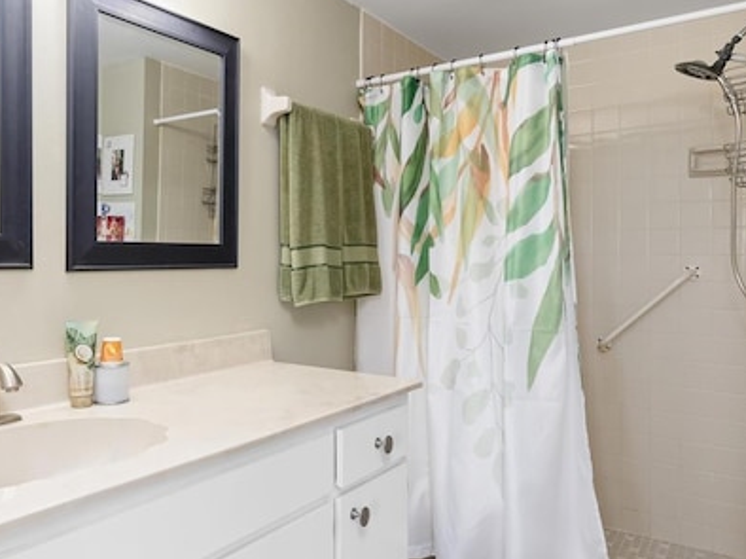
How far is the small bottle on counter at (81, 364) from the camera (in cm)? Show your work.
Endpoints: (81, 320), (81, 407)
Actual size ≈ 20.2 cm
Size in pixels = 407 - 320 = 87 px
Focal length ≈ 650 px
Depth = focal length · actual size / size in pixels = 650 · 20.2 / 87 = 150.9 cm
